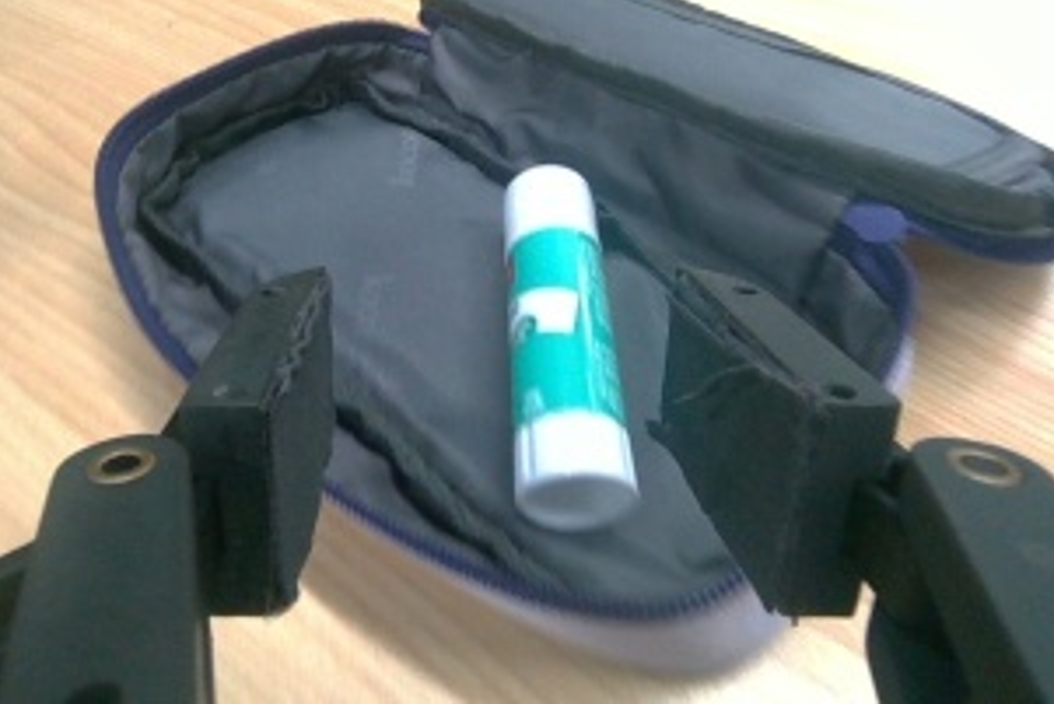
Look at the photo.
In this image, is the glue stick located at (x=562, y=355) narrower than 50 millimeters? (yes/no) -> Yes.
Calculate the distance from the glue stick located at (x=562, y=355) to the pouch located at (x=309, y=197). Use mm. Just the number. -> 111
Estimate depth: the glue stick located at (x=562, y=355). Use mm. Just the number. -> 170
